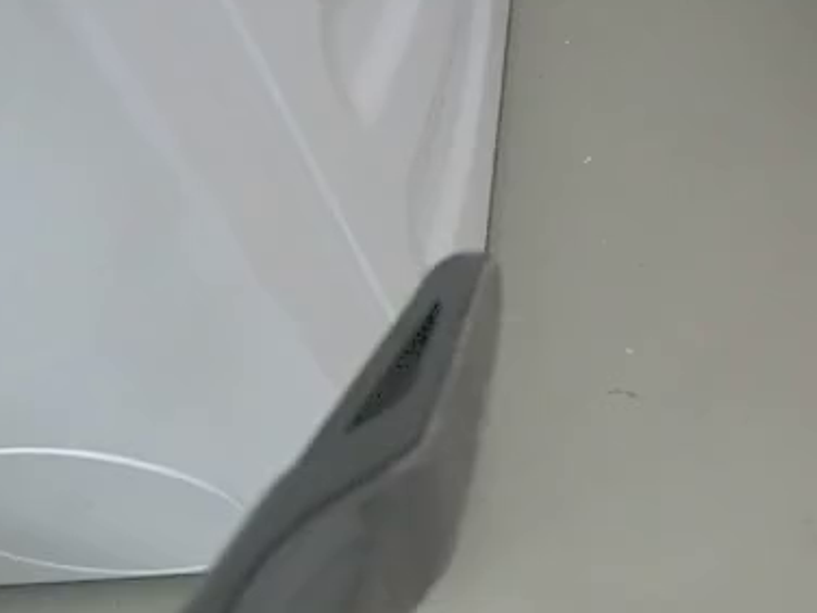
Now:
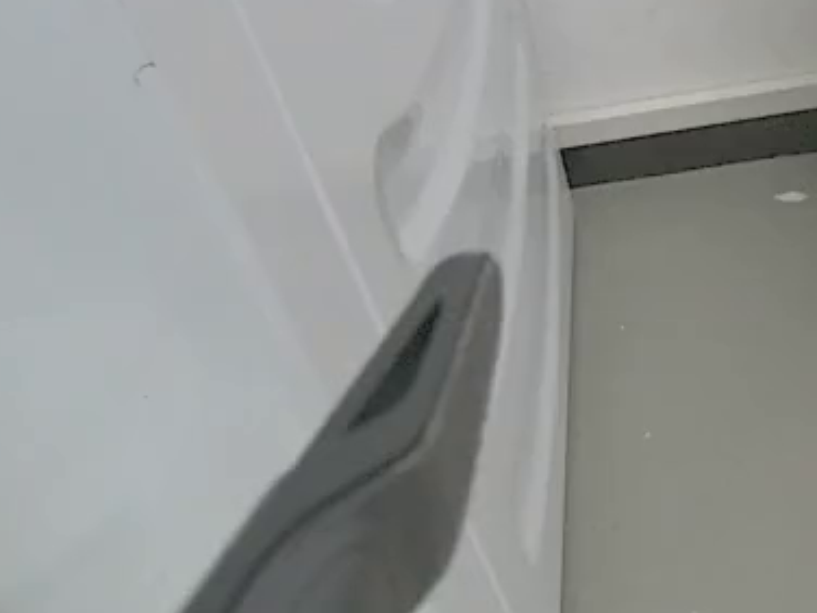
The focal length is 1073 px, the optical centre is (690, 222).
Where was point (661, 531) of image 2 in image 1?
[597, 265]
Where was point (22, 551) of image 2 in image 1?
out of view
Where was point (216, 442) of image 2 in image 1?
out of view
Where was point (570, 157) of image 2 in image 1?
out of view
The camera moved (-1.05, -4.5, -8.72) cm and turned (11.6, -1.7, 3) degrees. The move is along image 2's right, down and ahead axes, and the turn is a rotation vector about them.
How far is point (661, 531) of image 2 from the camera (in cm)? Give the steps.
In image 1: (597, 265)
Lens distortion: small
With the camera's turn undone = (597, 265) rotated by (-11.6, 1.7, -3) degrees = (635, 491)
Shift in y = 491 − 531 = -40 px
Pixels from centre = 491 − 222 = 269 px
Depth = (focal length × move down − pixels from centre × move ahead) ÷ shift = (1073 × (-4.5) − 269 × (-8.72)) ÷ (-40) = (-4828.5 − (-2345.68)) ÷ (-40) = -2482.82 ÷ (-40) = 62.1 cm
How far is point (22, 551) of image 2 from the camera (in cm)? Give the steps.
In image 1: out of view, so can't triangulate
Depth ≈ 33.5 cm
